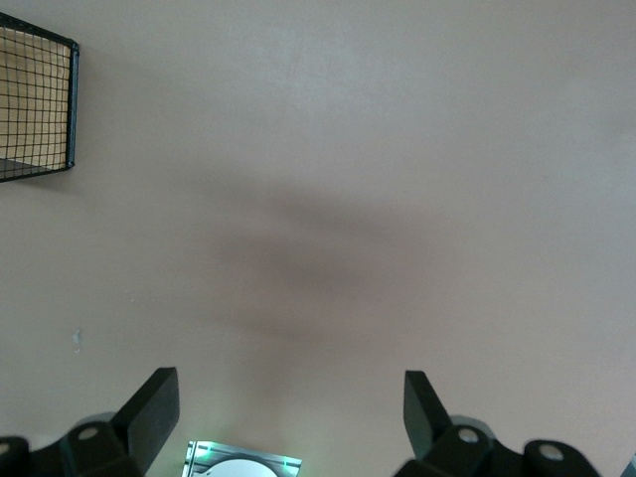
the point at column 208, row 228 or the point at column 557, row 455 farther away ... point at column 208, row 228
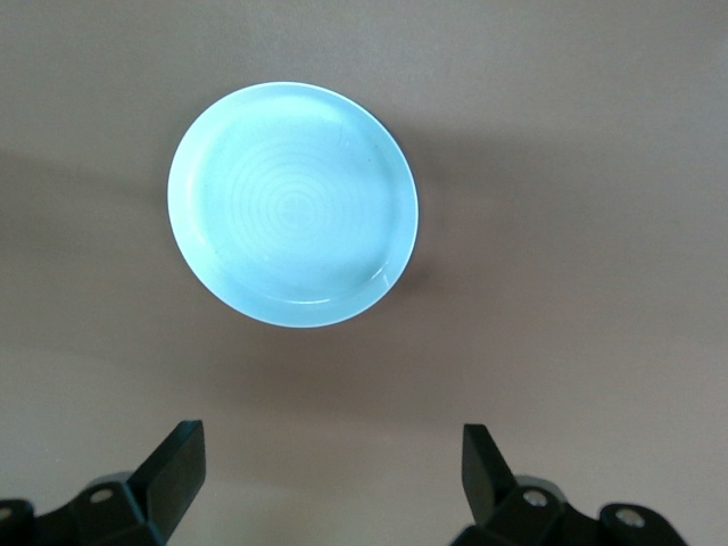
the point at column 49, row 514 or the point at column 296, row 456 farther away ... point at column 296, row 456
